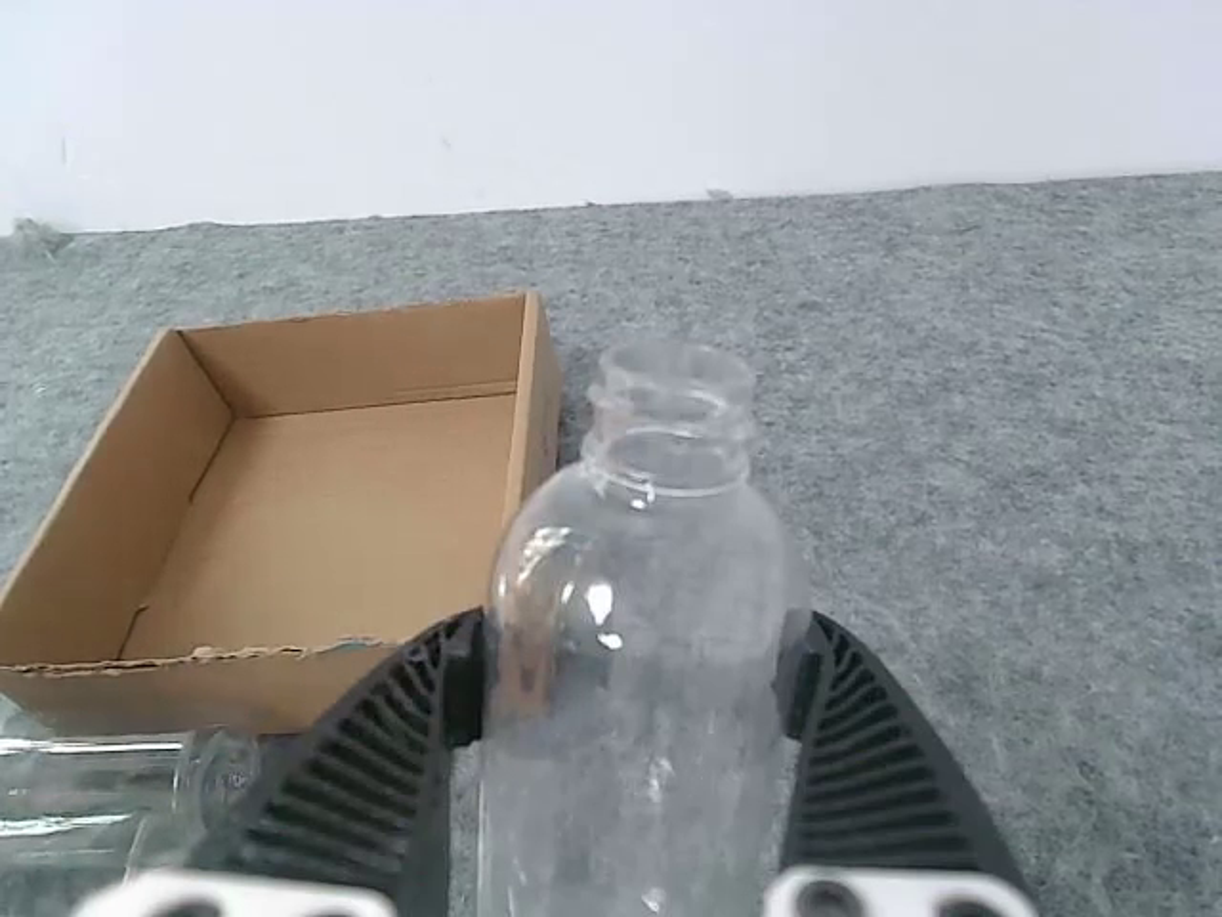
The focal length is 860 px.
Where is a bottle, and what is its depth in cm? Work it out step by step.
Position in the image: (631, 782)
Edges: (485, 626), (779, 636)
Size in the image = √((779 − 485)² + (636 − 626)²) = 294 px
Real size ≈ 4.1 cm
Distance from the camera = focal length × real size ÷ size in the image = 860 × 4.1 ÷ 294 = 12.0 cm
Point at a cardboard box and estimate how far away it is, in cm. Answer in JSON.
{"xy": [294, 491], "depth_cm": 34.2}
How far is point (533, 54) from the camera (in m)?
0.412
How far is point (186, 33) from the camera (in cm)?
42.4
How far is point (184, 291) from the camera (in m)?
0.459
